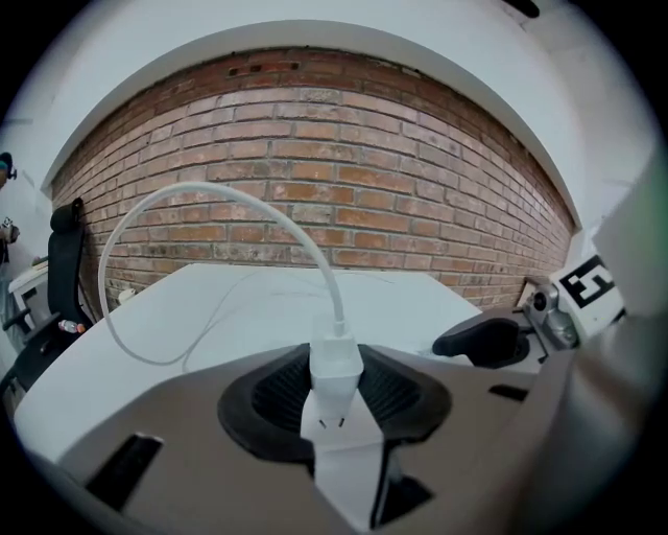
### What's the distance to the small white charger at (337,364) from the camera position? Round it.
0.08 metres

### the depth at the spot at (367,172)? Round it.
0.40 metres

### Is distance camera to the spot at (257,269) smaller than 0.3 metres?
No

### Say the depth of the spot at (271,259). Round it.
0.45 metres

### Work out how far the spot at (323,392) is from the camera's viewpoint. Round it.
0.08 metres

